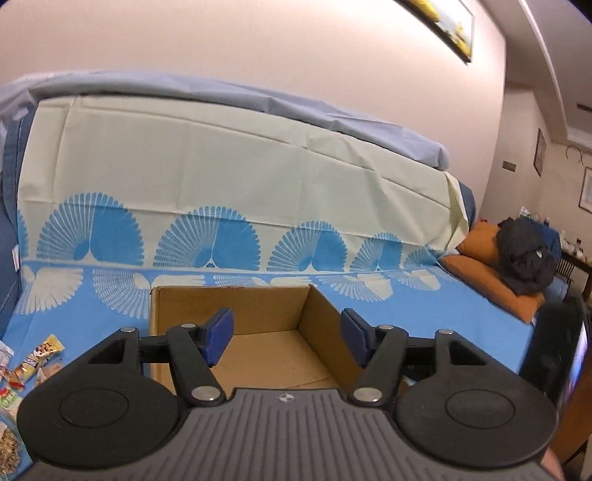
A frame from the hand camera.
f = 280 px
Along the camera's viewing axis, the spot at pixel (x=201, y=265) is 66 cm out.
The Euclidean distance from the spot at pixel (x=201, y=265) to the spot at pixel (x=248, y=226) measures 16 cm.
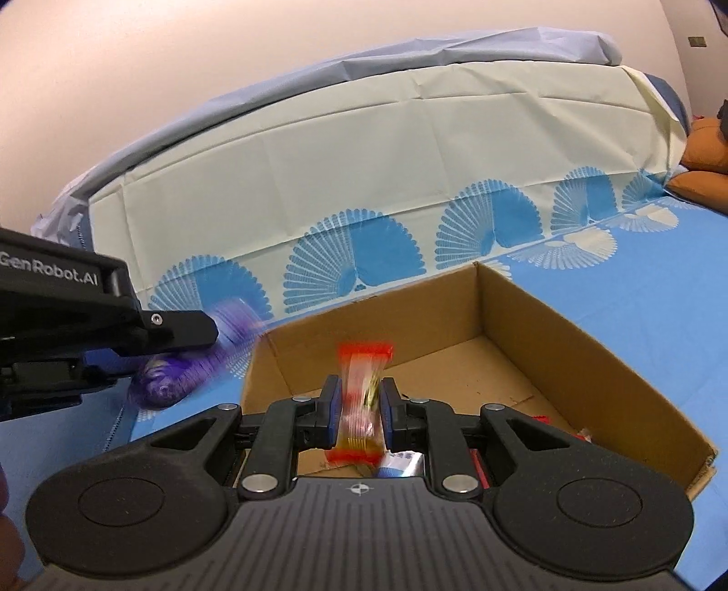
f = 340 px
Along the camera's viewing axis, the spot at pixel (x=442, y=302) is 40 cm out.
The Euclidean distance from the spot at pixel (x=442, y=302) to the spot at pixel (x=631, y=303) measures 32 cm.
